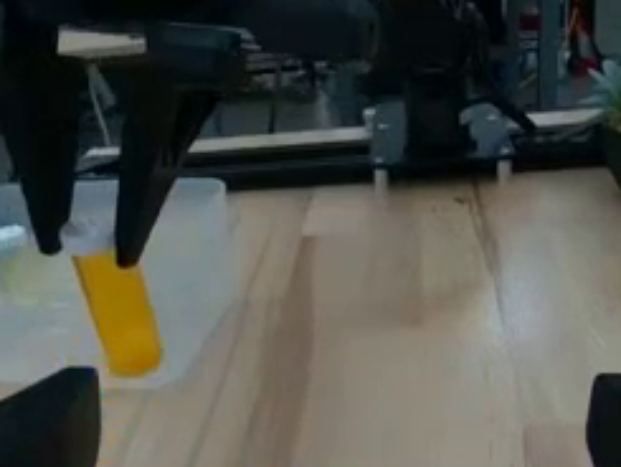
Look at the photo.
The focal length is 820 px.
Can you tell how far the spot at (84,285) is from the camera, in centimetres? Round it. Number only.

29

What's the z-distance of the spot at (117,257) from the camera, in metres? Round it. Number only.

0.28

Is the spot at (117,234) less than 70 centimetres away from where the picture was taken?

Yes

